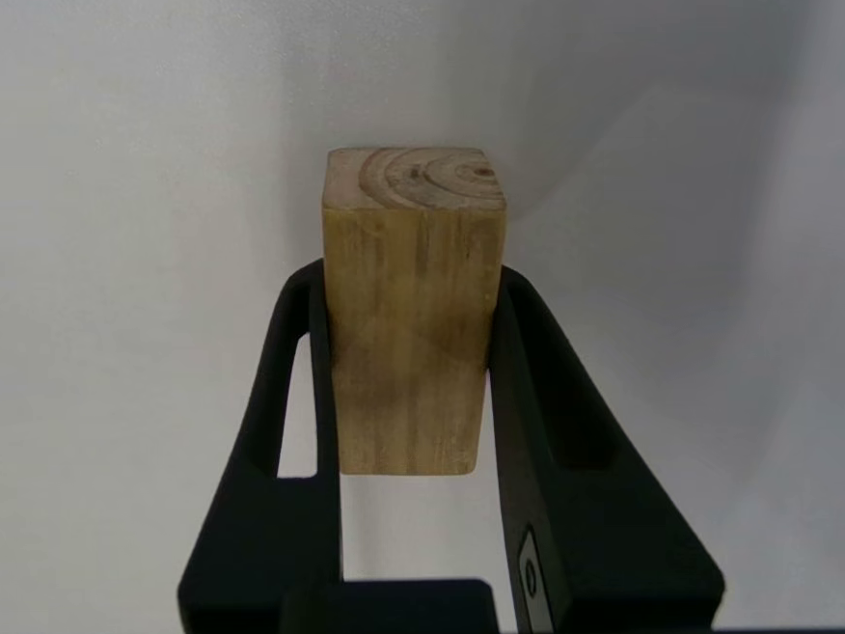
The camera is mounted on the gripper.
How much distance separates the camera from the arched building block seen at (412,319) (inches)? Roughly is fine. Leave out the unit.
4
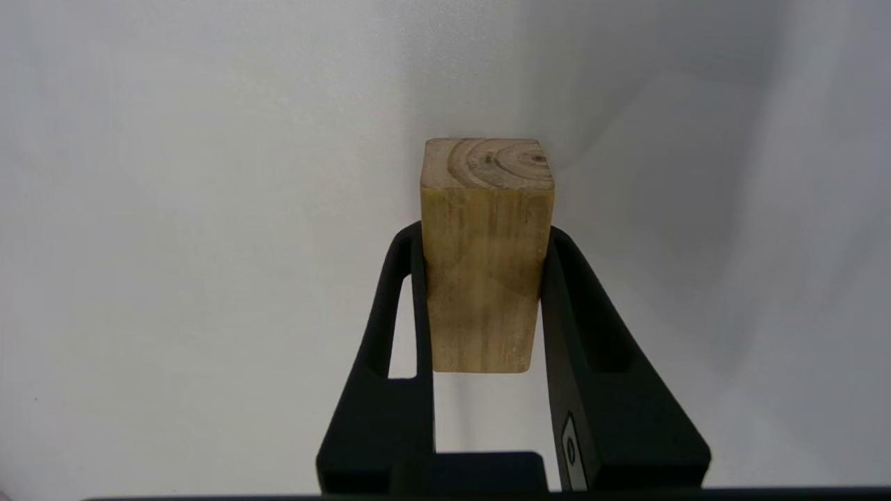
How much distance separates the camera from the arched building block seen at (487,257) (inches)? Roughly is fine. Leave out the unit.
4
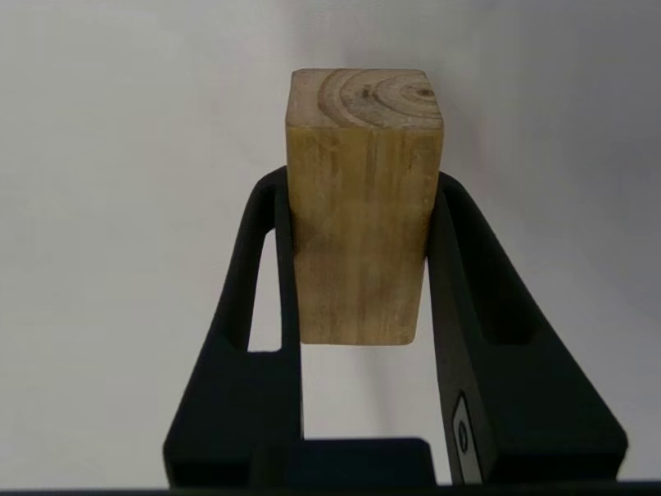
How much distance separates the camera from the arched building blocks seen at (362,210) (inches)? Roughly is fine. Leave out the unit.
4
